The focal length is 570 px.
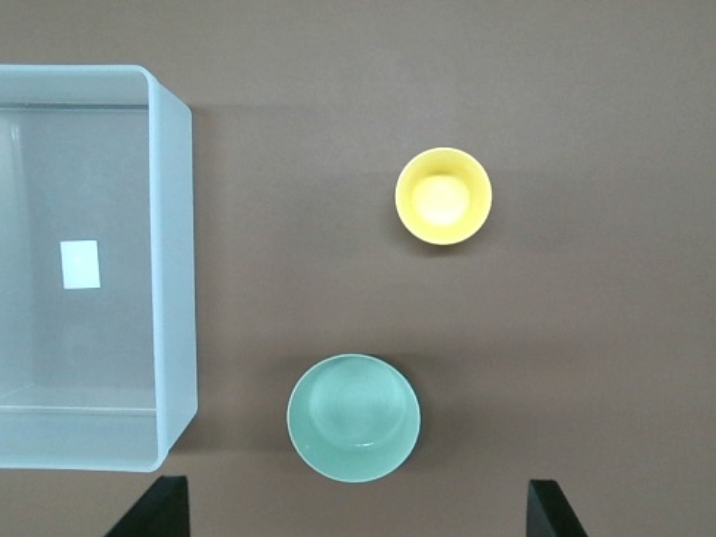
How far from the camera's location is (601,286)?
525 mm

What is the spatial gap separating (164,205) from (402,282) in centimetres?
21.9

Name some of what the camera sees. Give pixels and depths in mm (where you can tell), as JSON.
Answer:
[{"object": "empty clear plastic bin", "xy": [173, 281]}, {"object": "bowl", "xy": [353, 416], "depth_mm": 559}, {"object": "cup", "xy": [445, 196], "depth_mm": 524}]

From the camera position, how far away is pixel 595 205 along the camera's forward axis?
519 mm

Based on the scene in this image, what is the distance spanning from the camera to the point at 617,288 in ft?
1.720

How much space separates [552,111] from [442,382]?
0.275m

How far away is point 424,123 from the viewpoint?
52.5 cm

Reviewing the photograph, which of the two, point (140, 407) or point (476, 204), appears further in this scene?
point (140, 407)

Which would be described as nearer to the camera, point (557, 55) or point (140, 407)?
point (557, 55)

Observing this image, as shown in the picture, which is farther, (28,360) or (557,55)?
(28,360)

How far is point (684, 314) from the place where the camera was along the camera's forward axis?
0.521 metres

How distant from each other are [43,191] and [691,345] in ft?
2.081

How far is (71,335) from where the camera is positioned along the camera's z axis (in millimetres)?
572

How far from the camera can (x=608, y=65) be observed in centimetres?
50.5

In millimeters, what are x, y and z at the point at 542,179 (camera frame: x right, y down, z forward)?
(172, -83, 520)

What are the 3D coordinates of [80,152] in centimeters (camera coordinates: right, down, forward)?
(-25.9, -10.9, 55.3)

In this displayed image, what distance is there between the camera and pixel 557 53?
0.508m

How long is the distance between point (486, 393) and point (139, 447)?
12.43 inches
